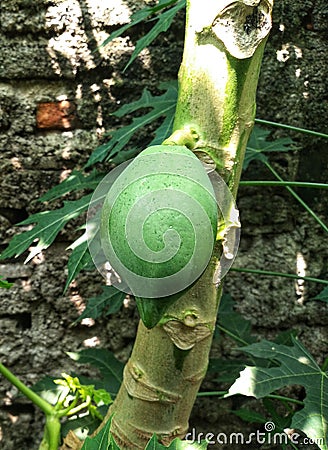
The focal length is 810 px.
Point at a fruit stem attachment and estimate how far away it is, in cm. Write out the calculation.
Position in the image: (183, 138)
Endpoints: (163, 142), (198, 136)
Span in the image = sqrt((198 - 163)^2 + (142 - 136)^2) = 36 px
True span ≈ 3.3 cm
Depth = focal length * true span / span in the image = 810 * 3.3 / 36 = 74.2 cm
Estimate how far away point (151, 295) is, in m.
0.660
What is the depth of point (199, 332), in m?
0.816
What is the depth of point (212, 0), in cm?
75.1
